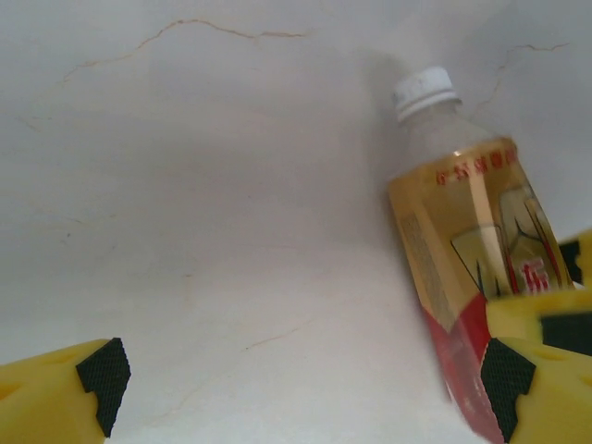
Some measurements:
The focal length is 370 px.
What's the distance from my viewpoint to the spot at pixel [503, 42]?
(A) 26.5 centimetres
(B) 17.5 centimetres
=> A
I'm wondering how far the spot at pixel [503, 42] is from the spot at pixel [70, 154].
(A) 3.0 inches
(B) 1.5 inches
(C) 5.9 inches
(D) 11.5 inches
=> D
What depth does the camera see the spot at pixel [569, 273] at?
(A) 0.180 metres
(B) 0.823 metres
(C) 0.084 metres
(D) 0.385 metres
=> A
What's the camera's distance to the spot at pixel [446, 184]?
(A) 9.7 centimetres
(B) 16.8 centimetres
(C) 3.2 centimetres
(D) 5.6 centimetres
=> B
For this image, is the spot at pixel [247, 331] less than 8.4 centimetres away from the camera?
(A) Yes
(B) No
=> B
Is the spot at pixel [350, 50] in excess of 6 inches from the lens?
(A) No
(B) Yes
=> B
